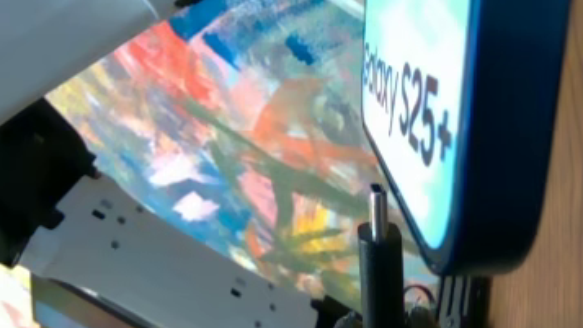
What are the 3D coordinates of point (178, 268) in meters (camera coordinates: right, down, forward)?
(-0.074, 0.071, 0.373)

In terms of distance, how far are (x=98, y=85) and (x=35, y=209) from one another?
0.888 metres

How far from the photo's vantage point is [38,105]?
1.171 ft

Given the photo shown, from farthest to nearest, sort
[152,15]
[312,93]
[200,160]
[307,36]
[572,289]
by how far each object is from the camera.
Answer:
[200,160]
[312,93]
[307,36]
[572,289]
[152,15]

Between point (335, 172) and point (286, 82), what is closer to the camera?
point (286, 82)

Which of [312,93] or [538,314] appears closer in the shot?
[538,314]

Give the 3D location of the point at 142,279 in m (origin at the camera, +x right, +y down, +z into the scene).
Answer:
(-0.094, 0.075, 0.362)

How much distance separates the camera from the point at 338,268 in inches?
53.53

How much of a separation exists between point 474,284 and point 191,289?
28.1 centimetres

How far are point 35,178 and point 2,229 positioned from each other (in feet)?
0.114

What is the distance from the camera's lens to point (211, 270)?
0.383m

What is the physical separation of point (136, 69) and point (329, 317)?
826mm

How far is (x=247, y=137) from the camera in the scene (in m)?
1.134

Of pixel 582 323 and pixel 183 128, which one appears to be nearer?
pixel 582 323

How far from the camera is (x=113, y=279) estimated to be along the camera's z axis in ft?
1.171

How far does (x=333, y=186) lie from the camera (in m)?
1.147

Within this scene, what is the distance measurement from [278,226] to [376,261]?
1.244m

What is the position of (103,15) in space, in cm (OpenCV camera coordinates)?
(-8.4, -6.8, 25.6)

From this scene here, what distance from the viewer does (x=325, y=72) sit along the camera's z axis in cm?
93.9

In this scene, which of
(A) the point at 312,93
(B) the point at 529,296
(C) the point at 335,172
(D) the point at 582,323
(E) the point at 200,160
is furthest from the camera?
(E) the point at 200,160

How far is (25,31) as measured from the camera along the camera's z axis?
26.6 cm

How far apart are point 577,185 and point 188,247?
344 millimetres

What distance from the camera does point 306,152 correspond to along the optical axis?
3.611 feet
